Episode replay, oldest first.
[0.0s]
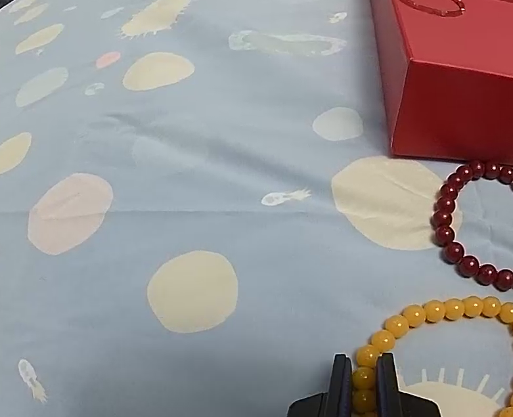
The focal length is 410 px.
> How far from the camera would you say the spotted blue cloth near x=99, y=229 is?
Estimated at 168 mm.
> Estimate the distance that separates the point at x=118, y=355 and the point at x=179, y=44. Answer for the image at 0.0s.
Around 207 mm.
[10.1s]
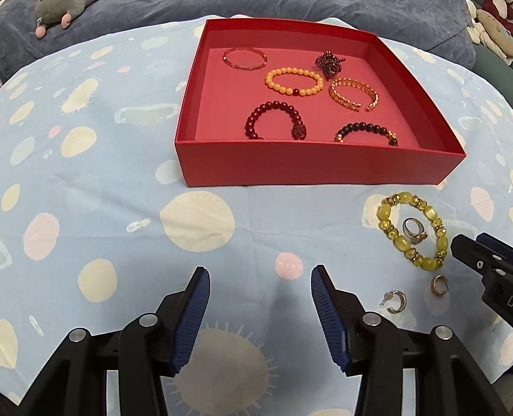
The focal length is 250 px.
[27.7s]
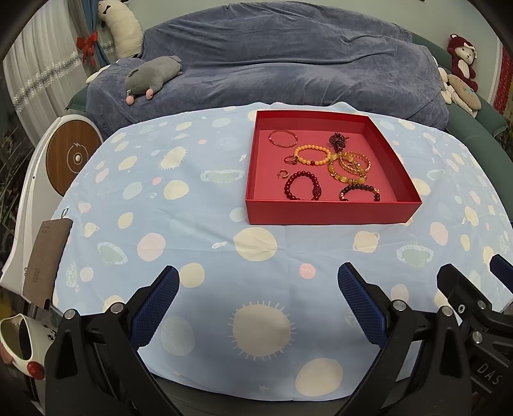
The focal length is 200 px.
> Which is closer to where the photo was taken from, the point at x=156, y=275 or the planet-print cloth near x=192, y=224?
The point at x=156, y=275 is in front.
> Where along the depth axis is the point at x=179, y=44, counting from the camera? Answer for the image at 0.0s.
I'd estimate 261 mm.
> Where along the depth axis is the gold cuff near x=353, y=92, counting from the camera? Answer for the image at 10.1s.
Around 267 mm.
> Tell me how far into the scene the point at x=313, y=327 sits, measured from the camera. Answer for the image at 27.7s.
I'd estimate 175 mm.
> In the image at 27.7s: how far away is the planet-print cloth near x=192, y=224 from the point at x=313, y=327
205 mm or so.
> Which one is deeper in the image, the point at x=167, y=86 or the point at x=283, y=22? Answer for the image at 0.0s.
The point at x=283, y=22 is farther.
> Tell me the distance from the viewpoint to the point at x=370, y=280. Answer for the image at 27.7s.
198 mm from the camera.
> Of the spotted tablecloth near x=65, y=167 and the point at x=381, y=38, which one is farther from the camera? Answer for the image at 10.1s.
That would be the point at x=381, y=38.
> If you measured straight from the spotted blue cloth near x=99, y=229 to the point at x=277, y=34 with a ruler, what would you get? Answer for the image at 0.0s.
Around 169 mm.
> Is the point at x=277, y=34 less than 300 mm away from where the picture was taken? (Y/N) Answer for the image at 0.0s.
Y
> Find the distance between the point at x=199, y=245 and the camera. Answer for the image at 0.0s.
Roughly 156 mm from the viewpoint.
